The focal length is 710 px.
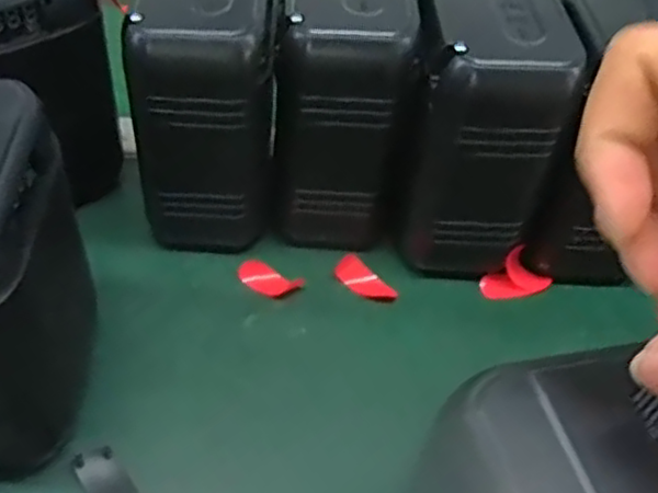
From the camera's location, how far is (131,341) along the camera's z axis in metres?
0.392

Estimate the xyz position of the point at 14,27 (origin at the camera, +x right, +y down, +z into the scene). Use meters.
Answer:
(-0.165, -0.115, 0.368)

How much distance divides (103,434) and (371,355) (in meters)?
0.156

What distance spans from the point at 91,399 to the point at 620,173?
0.284 m

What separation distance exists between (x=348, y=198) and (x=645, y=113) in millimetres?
269

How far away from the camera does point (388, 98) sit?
1.238 ft

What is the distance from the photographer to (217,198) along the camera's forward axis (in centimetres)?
41.5

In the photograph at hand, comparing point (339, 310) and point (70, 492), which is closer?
point (70, 492)

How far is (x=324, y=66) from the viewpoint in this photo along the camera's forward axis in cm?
36.8

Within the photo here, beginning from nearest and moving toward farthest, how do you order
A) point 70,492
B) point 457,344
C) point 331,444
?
point 70,492 → point 331,444 → point 457,344

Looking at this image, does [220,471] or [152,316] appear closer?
[220,471]

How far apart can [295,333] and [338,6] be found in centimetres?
18.2

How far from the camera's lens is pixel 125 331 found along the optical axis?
1.300 ft

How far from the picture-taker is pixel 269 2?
372 millimetres

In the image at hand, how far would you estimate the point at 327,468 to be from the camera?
1.203ft

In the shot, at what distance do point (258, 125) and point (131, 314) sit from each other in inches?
5.19

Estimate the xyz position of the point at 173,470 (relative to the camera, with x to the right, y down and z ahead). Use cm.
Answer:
(-7.7, 11.1, 34.7)

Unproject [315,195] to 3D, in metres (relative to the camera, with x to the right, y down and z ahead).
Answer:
(-0.009, -0.031, 0.435)

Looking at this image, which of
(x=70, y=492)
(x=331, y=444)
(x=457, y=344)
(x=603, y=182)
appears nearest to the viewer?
(x=603, y=182)

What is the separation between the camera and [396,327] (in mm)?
432

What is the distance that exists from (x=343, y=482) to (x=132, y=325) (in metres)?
0.146

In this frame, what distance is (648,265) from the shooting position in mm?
190

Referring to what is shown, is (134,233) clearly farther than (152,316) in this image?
Yes
